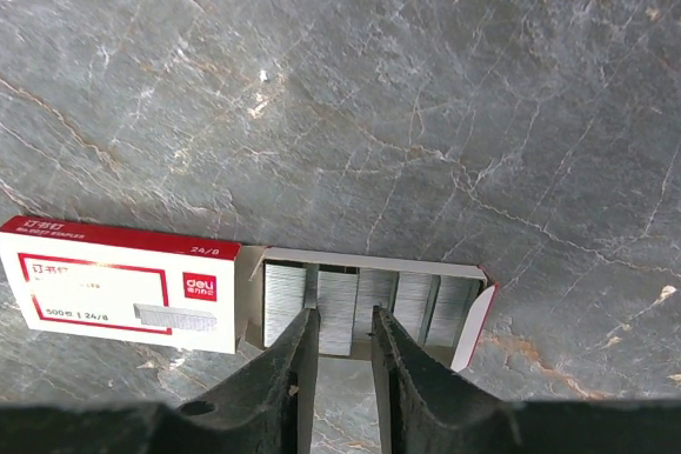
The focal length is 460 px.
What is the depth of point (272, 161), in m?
0.126
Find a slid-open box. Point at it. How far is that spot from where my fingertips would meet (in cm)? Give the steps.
Where the fingertips would meet: at (342, 318), depth ~ 14.9 cm
Slid-open box: at (84, 279), depth ~ 13.6 cm
Ahead = object depth - fingertip depth = 13.6 - 14.9 = -1.3 cm
Right of the fingertips ~ -7.7 cm
Down from the fingertips ~ -1.3 cm
Total distance = sqrt(ahead**2 + right**2 + down**2) = sqrt((-1.3)**2 + (-7.7)**2 + (-1.3)**2) = 7.9 cm
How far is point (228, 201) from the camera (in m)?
0.135
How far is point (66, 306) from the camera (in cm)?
14.2
